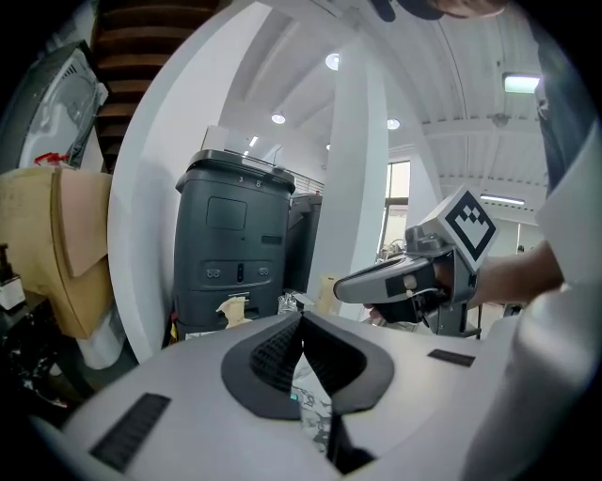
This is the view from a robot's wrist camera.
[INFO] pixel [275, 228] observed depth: 69.1 cm
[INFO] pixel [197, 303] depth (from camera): 51.1 cm
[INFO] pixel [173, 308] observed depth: 57.9 cm
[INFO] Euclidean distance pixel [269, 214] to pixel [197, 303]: 52.1 cm
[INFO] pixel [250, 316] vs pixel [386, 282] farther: pixel [250, 316]
